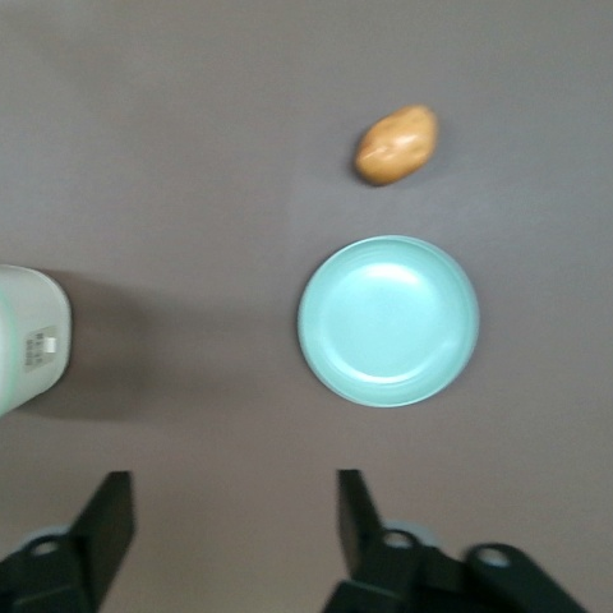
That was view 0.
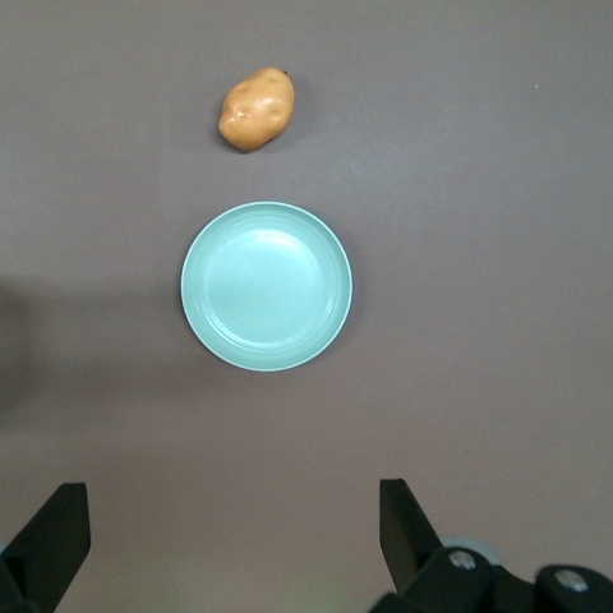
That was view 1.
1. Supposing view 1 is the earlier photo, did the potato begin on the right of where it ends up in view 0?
No.
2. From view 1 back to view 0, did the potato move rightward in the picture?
Yes.
